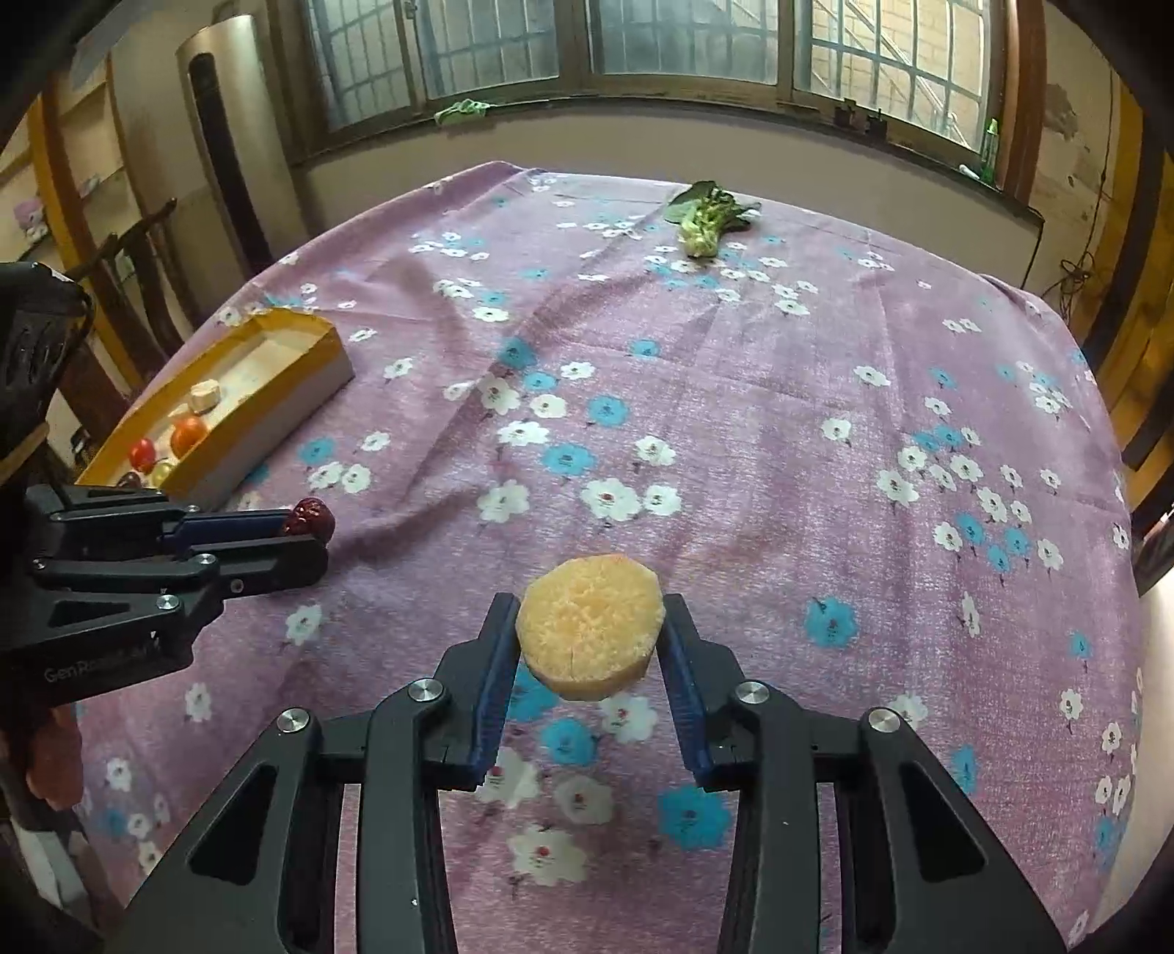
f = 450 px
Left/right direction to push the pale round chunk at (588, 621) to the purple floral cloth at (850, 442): right.
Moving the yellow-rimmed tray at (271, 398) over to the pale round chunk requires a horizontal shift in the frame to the right.
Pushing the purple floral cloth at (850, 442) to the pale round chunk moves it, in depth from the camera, closer
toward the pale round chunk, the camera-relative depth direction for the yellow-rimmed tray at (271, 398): closer
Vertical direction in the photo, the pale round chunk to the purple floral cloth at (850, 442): up.
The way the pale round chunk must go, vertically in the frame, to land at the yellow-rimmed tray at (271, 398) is up.
